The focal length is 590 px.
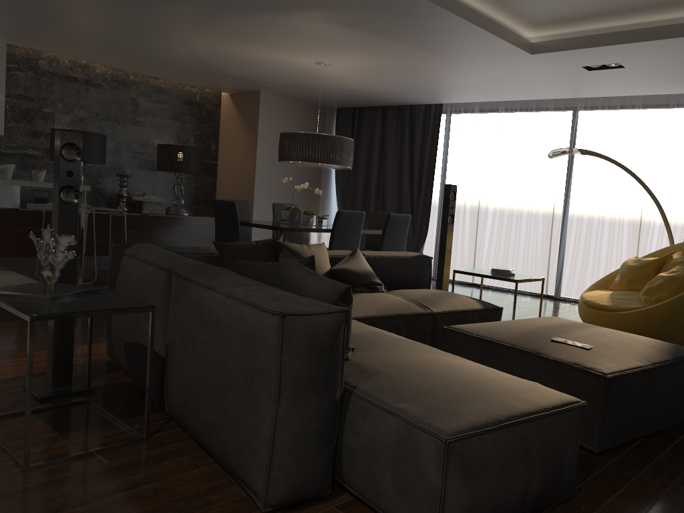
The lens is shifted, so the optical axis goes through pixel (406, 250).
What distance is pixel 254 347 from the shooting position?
1.96 metres

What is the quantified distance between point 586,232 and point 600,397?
5.15 m

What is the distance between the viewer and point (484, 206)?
8271 millimetres

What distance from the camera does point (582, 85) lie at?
635 centimetres

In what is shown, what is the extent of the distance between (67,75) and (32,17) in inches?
76.0

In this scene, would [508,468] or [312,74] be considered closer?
[508,468]

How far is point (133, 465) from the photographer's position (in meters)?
2.19

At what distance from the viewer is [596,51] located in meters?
5.05

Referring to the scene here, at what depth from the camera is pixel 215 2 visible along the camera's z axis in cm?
456

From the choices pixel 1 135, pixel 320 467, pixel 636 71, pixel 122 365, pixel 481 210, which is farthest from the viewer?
pixel 481 210

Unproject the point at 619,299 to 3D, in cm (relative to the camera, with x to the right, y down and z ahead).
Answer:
(178, 41, 492)

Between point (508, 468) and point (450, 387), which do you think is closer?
point (508, 468)

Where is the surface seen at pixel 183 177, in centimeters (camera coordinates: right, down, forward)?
(-323, -106, 852)

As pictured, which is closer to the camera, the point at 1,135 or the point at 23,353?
the point at 23,353

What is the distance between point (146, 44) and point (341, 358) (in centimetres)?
538

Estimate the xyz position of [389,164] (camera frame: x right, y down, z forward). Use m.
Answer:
(-0.25, -1.30, 8.90)

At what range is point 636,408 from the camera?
2720mm

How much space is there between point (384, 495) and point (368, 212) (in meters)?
7.42

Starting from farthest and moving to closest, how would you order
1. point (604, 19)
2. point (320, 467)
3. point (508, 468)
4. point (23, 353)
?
point (604, 19) > point (23, 353) > point (320, 467) > point (508, 468)

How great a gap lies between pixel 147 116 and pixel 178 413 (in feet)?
21.7

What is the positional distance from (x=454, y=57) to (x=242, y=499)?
15.2 ft

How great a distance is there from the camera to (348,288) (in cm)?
224

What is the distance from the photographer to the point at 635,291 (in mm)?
5139
